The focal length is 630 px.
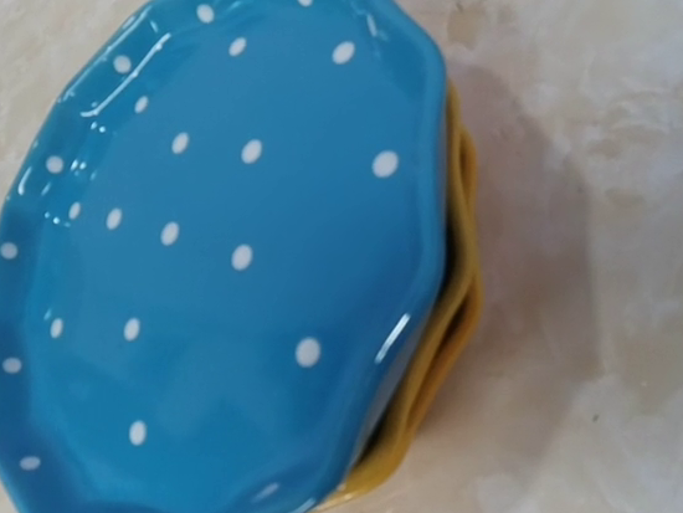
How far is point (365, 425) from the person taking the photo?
0.129 metres

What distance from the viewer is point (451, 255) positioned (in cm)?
14.7

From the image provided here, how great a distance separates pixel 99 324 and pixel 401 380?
11.3cm

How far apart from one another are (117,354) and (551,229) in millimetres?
142

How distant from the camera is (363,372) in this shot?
0.129 meters

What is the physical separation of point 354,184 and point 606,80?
10.2cm

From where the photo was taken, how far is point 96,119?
0.237m

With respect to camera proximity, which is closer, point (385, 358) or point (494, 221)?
point (385, 358)

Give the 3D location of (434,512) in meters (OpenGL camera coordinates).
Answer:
(0.028, -0.078, -0.184)

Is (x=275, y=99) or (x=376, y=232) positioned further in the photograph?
(x=275, y=99)

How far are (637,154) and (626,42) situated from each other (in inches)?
1.67

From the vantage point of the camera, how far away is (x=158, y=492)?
16.7 centimetres

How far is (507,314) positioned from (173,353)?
0.101m

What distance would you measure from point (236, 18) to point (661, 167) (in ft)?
0.487

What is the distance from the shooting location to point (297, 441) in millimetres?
142

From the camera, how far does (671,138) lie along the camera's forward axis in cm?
18.4

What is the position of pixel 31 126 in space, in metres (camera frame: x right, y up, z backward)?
(-0.170, 0.071, -0.322)

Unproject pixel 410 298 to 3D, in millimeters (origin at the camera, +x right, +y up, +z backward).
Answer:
(14, -9, -127)

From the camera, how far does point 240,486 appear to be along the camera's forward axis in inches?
5.89

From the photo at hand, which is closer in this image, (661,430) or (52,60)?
(661,430)

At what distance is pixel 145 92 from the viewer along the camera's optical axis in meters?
0.229

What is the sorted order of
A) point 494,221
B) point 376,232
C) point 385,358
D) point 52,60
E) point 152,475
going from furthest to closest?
point 52,60 → point 494,221 → point 152,475 → point 376,232 → point 385,358

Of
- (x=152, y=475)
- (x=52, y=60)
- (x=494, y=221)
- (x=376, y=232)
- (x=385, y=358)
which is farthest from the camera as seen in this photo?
(x=52, y=60)
